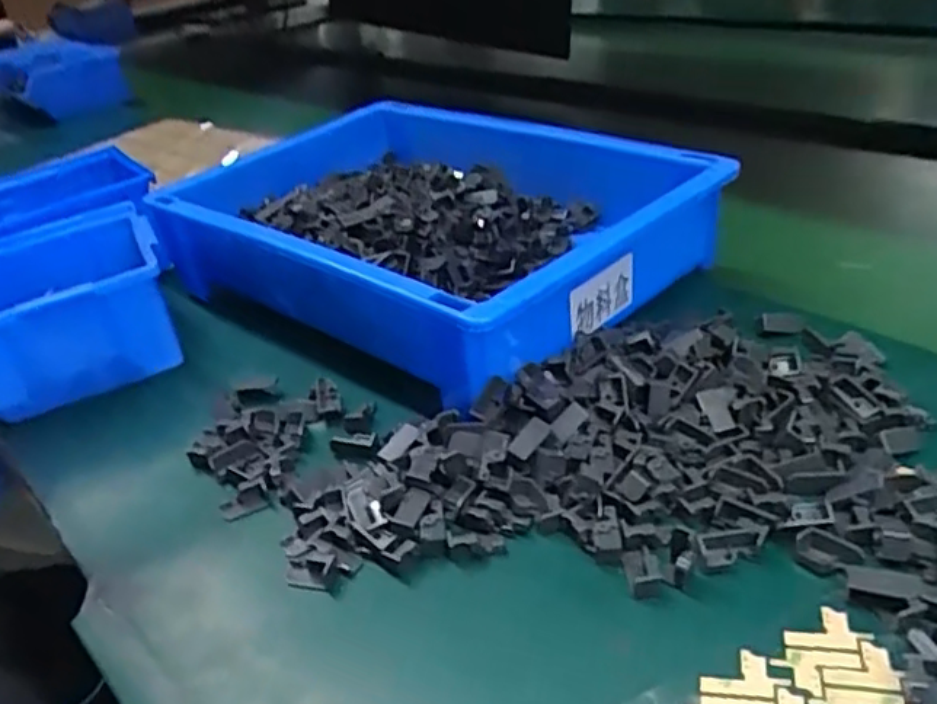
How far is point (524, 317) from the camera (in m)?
0.443
